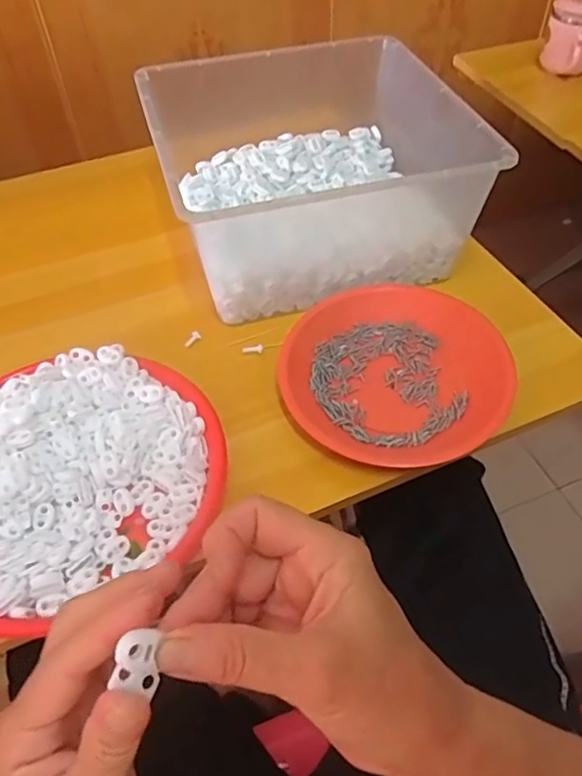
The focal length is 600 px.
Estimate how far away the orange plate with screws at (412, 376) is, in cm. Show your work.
Opposite edges: (277, 376), (517, 376)
True span ≈ 21.4 cm
Span in pixels = 517 - 277 = 240 px
Depth = focal length · true span / span in pixels = 600 · 21.4 / 240 = 53.5 cm
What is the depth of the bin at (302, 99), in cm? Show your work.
Opposite edges: (176, 215), (511, 145)
True span ≈ 35.1 cm
Span in pixels = √((511 - 176)² + (215 - 145)²) = 342 px
Depth = focal length · true span / span in pixels = 600 · 35.1 / 342 = 61.6 cm
